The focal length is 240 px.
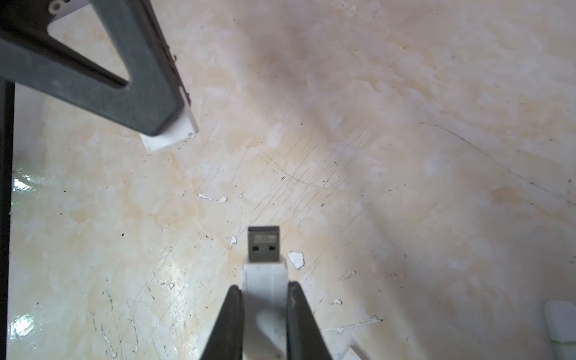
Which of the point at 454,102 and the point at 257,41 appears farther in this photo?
the point at 257,41

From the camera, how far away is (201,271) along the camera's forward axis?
0.199m

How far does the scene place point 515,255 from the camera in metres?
0.193

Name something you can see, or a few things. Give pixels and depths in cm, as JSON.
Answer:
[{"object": "white usb drive", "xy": [263, 277], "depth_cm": 9.4}, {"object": "cover", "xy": [169, 139], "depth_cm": 7.4}]

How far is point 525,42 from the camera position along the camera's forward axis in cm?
24.4

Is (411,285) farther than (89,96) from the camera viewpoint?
Yes

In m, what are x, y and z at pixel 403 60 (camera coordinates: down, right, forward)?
(-0.113, 0.115, 0.247)

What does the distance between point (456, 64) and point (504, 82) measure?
4.1 cm

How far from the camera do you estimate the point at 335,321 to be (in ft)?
0.608

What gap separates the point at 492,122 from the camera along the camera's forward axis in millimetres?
223

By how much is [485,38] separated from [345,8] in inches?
5.57

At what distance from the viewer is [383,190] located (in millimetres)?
211

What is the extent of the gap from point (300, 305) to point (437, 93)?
0.757 feet

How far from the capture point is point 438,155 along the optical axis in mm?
217

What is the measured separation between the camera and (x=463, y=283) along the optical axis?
189mm

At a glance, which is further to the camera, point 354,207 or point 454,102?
point 454,102

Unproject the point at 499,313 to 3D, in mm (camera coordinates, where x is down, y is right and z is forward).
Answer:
(82, 140, 184)

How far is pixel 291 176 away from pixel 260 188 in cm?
3.0
